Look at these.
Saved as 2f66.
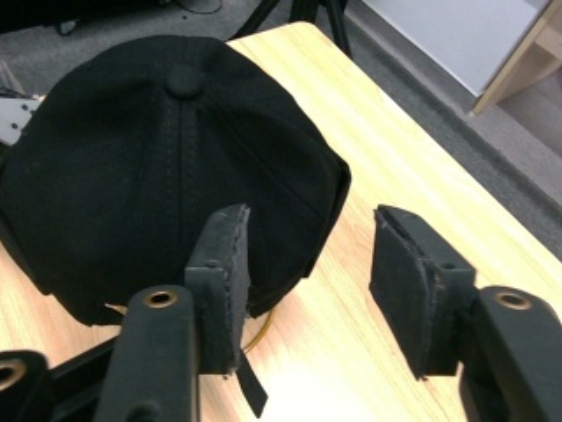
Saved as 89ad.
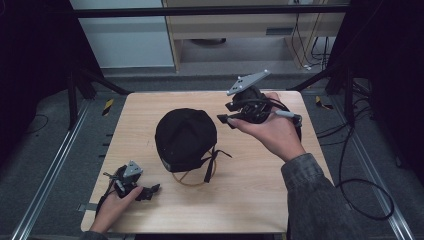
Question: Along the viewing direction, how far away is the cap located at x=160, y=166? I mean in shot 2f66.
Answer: About 15.7 centimeters.

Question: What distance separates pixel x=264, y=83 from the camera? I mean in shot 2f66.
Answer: About 21.8 centimeters.

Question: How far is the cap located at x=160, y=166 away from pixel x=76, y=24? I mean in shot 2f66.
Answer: About 166.4 centimeters.

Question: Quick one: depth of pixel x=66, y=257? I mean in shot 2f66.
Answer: About 17.0 centimeters.

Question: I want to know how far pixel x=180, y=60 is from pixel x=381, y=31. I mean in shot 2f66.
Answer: About 173.2 centimeters.

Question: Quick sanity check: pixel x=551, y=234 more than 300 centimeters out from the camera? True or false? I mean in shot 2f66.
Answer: False.

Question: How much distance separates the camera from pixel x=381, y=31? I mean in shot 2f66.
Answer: About 166.9 centimeters.

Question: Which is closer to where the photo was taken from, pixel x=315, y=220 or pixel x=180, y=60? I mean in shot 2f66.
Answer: Pixel x=180, y=60.

